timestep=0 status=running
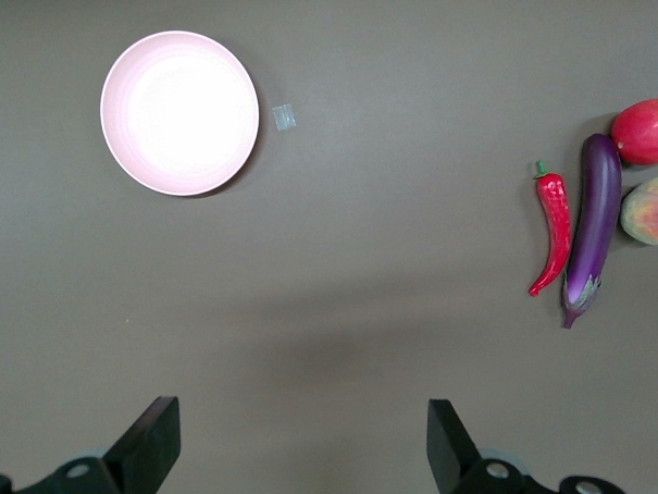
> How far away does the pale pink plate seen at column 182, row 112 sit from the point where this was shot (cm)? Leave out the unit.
53.6
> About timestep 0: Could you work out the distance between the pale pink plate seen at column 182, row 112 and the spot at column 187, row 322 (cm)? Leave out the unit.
27.8
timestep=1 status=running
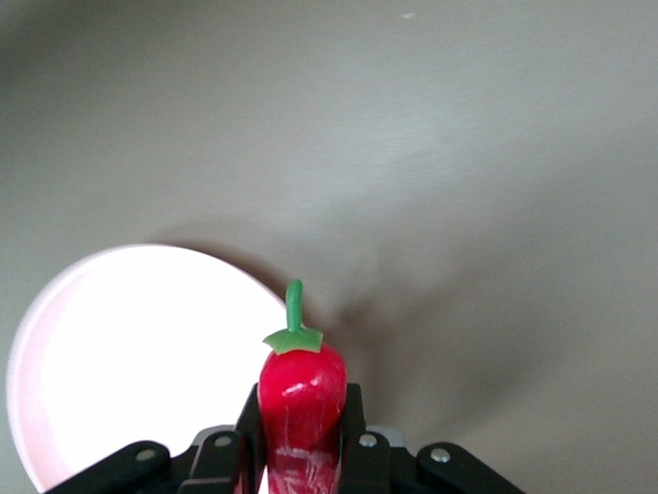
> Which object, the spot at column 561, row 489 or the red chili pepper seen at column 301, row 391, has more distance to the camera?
spot at column 561, row 489
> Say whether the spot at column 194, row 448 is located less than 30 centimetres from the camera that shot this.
Yes.
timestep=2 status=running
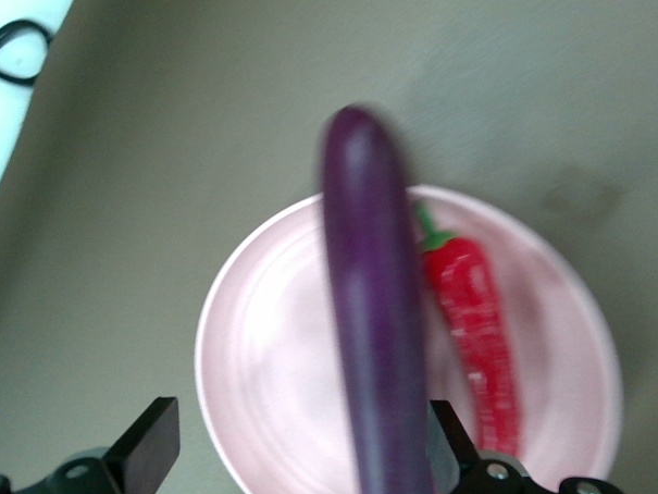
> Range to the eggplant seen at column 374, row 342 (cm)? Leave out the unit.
16.9
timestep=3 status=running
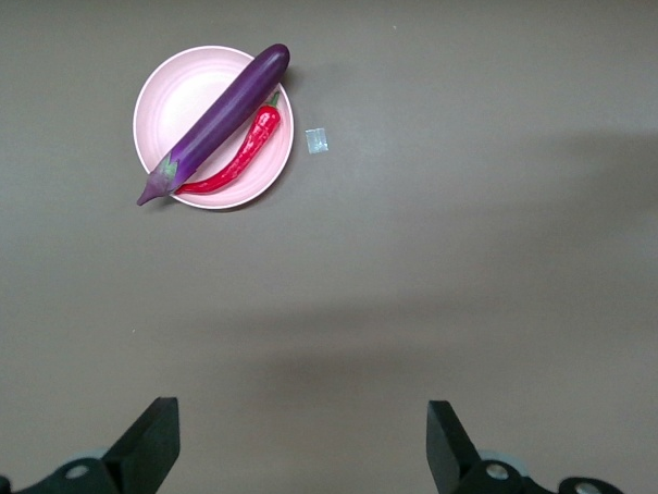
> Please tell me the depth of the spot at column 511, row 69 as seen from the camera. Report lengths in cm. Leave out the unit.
53.1
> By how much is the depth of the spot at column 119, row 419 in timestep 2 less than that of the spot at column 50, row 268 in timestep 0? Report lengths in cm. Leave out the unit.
29.9
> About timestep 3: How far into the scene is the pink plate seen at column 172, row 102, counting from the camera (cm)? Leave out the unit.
53.4
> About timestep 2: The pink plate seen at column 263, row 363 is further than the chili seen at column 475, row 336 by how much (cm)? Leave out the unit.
4.6
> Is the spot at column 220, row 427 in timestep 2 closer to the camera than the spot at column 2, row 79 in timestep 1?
Yes.
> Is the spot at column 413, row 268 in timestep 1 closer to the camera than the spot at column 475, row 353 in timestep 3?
Yes.
